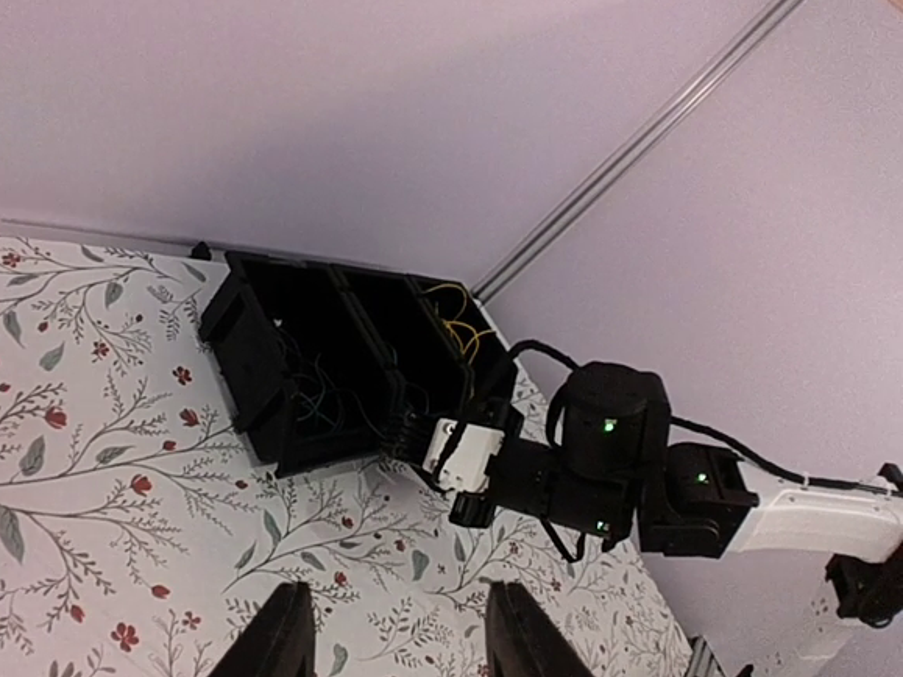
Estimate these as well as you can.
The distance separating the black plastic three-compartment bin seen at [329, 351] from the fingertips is thirty-nine centimetres.
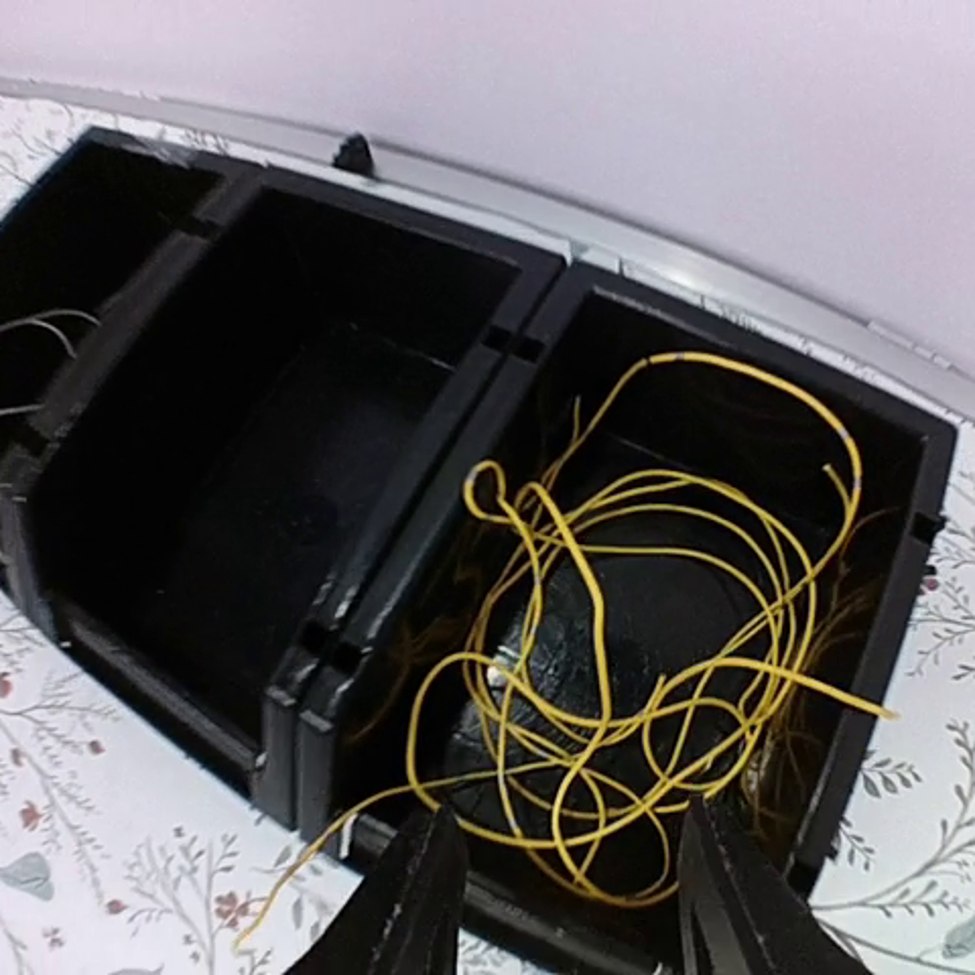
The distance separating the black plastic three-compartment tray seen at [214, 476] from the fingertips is twenty-one centimetres.
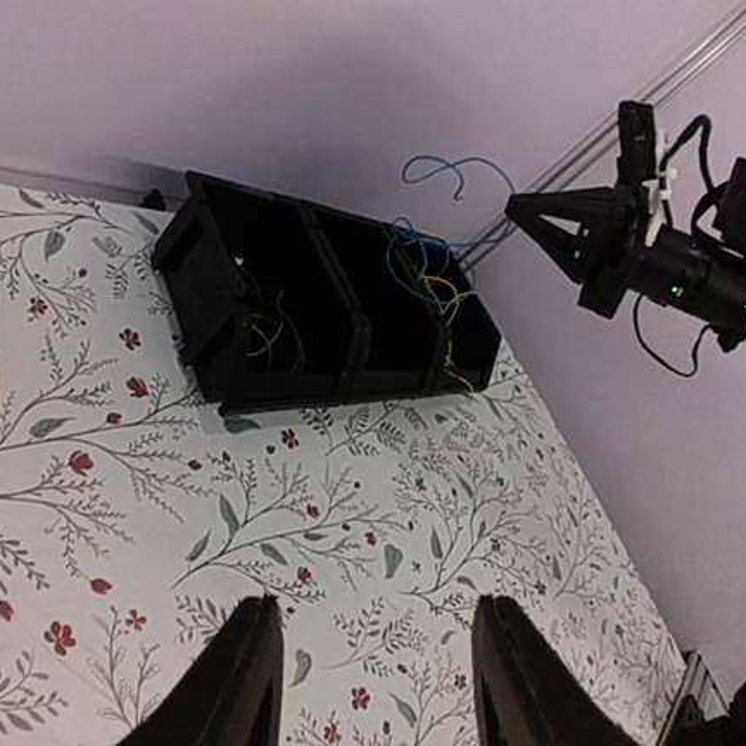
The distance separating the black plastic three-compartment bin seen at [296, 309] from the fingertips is forty centimetres.
